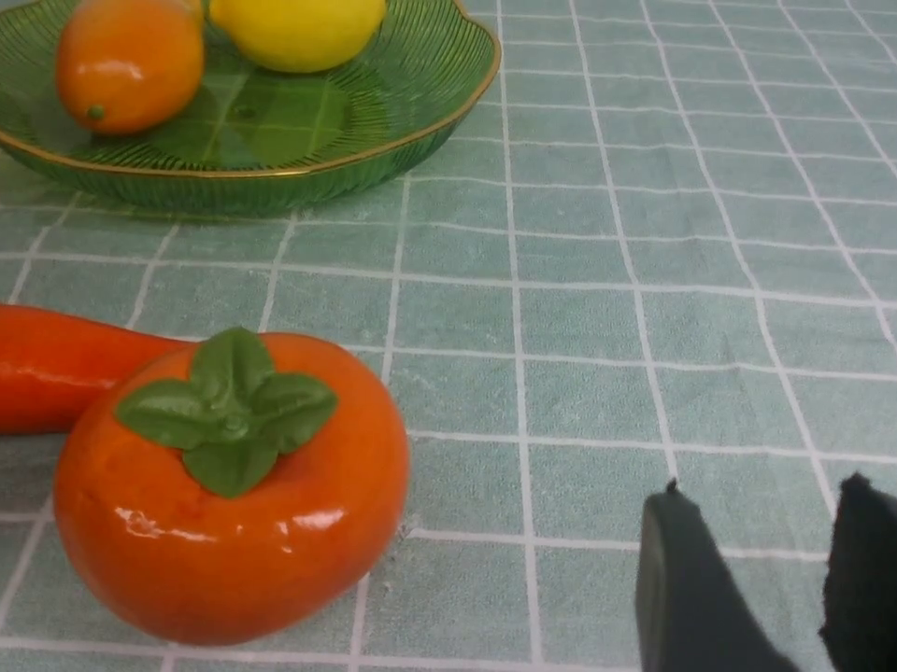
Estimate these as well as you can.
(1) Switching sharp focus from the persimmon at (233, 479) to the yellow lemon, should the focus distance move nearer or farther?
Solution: farther
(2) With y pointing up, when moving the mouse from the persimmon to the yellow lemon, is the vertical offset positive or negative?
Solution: positive
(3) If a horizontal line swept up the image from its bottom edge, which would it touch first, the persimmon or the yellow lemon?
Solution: the persimmon
